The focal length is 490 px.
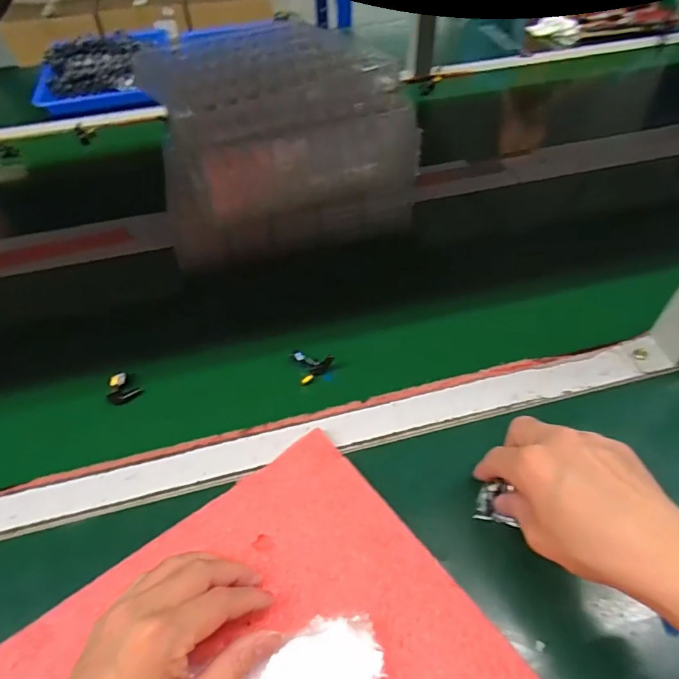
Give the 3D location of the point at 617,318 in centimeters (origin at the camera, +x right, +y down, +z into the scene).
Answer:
(28.8, -2.2, 50.8)

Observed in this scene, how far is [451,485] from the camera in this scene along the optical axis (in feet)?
1.463

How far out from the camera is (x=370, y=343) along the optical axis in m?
0.545

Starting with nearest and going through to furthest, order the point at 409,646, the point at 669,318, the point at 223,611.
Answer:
the point at 223,611
the point at 409,646
the point at 669,318

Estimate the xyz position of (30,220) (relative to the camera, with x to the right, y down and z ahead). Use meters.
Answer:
(-0.722, -0.279, 1.145)

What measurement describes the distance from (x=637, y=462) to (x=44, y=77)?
1.125 metres

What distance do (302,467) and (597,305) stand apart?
13.78 inches

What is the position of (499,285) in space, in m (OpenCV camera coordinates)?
(0.339, -0.114, 1.035)

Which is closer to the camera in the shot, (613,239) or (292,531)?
(292,531)

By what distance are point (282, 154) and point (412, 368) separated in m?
0.269

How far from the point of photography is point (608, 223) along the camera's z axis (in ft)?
3.013

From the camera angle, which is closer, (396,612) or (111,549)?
(396,612)

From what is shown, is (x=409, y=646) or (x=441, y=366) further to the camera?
(x=441, y=366)

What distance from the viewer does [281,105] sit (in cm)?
52.4

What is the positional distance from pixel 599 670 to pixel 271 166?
520 millimetres

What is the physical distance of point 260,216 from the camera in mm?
553

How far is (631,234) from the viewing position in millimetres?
904

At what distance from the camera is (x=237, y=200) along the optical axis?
528mm

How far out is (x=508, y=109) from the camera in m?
1.303

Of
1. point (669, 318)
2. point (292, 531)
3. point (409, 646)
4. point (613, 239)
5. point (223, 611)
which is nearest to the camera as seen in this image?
point (223, 611)

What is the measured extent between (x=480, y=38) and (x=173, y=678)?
1.284 m

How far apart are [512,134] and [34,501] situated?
4.639 feet

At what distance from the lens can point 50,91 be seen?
90.9 cm
